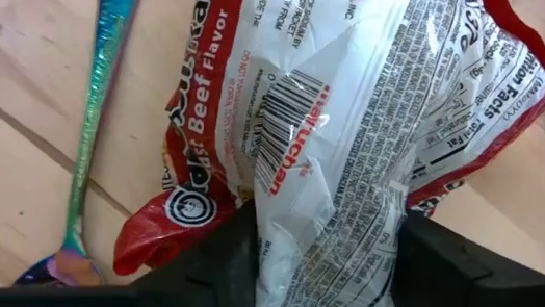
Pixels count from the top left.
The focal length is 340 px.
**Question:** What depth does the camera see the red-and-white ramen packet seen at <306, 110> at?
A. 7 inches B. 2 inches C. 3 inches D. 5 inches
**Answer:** C. 3 inches

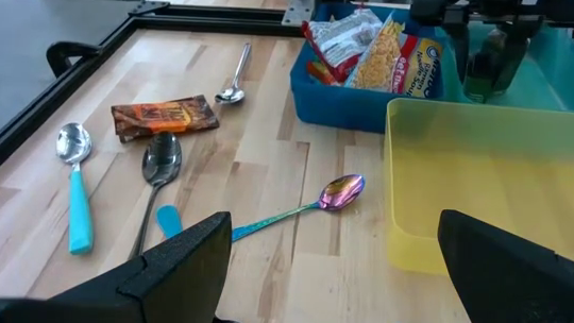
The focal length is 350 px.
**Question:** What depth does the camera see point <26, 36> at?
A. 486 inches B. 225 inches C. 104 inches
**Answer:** C. 104 inches

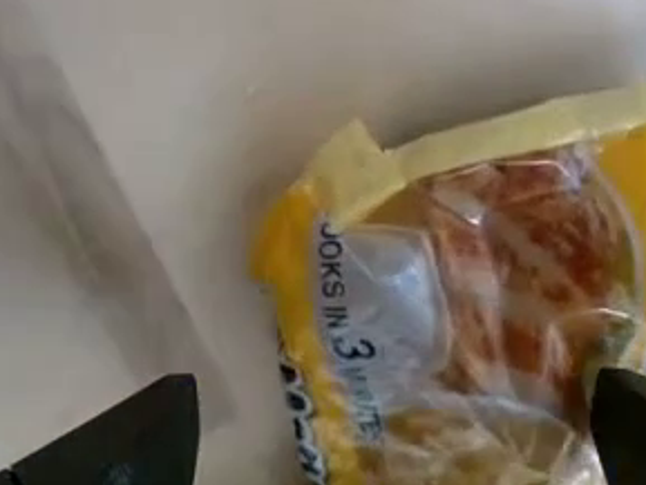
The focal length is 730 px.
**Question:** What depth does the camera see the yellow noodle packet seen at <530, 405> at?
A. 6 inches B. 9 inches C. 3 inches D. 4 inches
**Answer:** D. 4 inches

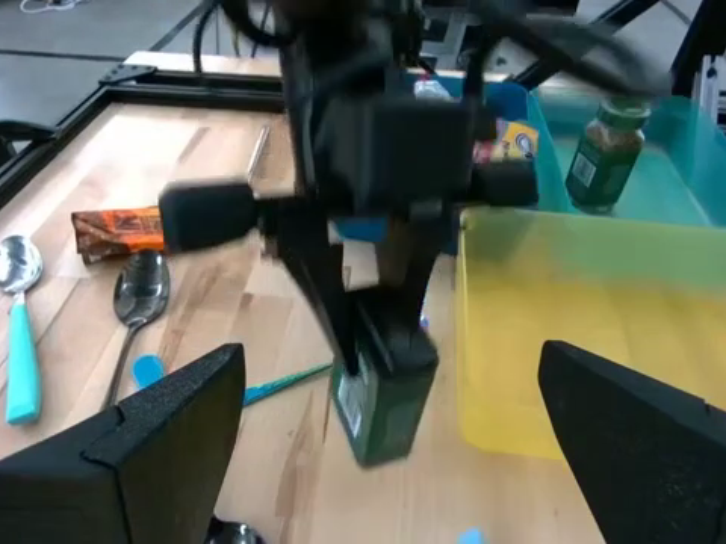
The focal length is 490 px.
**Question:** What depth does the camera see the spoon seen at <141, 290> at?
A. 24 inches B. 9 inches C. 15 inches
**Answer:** C. 15 inches

